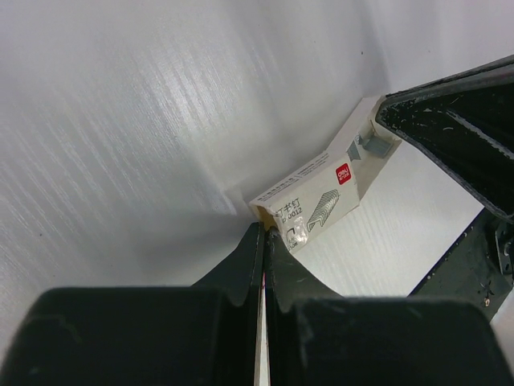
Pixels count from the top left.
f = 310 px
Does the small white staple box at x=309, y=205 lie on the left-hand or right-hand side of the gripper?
right
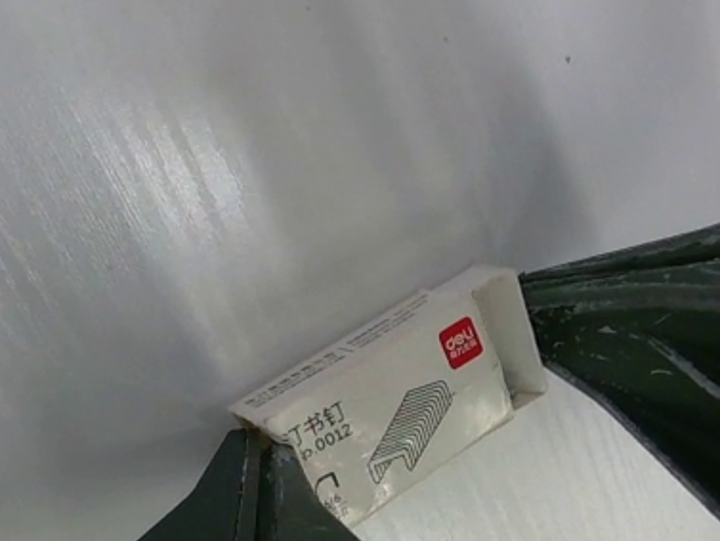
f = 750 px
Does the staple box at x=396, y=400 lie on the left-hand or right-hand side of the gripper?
right
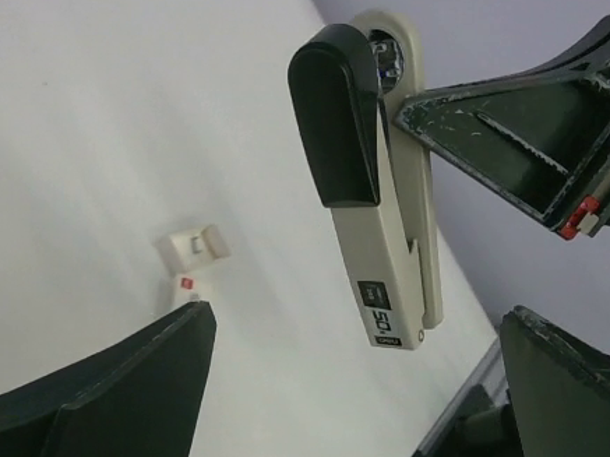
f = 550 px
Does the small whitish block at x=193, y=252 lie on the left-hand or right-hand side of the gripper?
left
